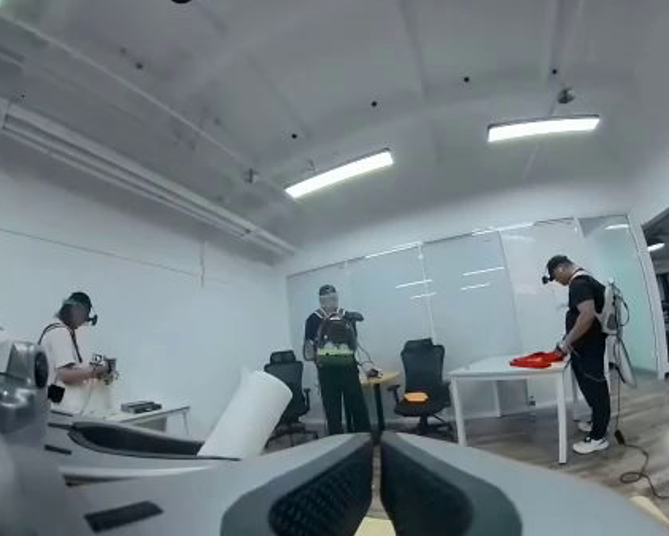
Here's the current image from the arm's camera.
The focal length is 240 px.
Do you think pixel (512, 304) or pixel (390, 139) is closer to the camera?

Pixel (512, 304).

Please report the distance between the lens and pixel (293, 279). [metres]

3.99 m.

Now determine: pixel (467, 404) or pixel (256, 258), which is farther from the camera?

Pixel (256, 258).

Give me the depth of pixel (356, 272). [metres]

3.48 m.

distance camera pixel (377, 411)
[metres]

2.49 m.

